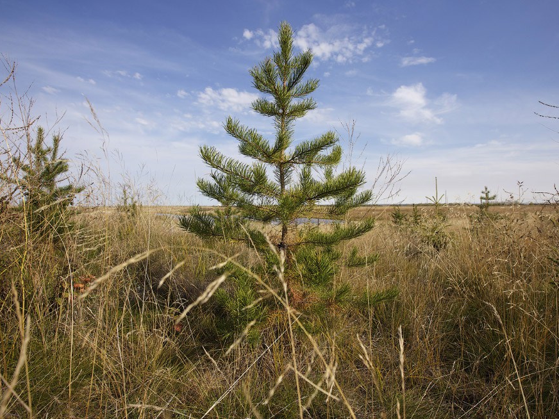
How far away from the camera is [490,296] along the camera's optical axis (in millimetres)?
2542

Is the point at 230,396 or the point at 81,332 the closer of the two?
the point at 230,396

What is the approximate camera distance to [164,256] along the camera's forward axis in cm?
431

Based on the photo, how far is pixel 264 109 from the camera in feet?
7.82

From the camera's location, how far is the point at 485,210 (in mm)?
5709

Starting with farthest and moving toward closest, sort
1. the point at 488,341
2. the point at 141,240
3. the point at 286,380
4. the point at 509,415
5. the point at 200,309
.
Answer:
the point at 141,240
the point at 200,309
the point at 488,341
the point at 286,380
the point at 509,415

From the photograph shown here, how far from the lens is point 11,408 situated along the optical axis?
143 cm

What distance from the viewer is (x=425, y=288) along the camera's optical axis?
3.18 m

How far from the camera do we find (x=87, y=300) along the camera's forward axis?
8.76 feet

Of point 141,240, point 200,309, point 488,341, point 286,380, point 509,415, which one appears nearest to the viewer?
point 509,415

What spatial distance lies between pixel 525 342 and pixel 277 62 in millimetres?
2758

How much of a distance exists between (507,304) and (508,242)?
2.53 feet

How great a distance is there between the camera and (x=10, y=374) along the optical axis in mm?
1667

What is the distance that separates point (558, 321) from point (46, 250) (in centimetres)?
399

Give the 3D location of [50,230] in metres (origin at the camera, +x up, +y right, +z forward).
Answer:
(-0.19, -2.14, 2.72)

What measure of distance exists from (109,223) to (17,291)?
2427mm

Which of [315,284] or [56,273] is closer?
[315,284]

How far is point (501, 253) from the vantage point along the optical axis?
2825 mm

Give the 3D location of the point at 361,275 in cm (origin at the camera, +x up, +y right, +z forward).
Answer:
(-78, 98, 342)

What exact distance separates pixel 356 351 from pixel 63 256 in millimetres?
2788

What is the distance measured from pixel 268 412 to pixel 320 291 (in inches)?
33.2

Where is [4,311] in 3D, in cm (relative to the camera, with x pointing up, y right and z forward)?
(-77, -207, 219)
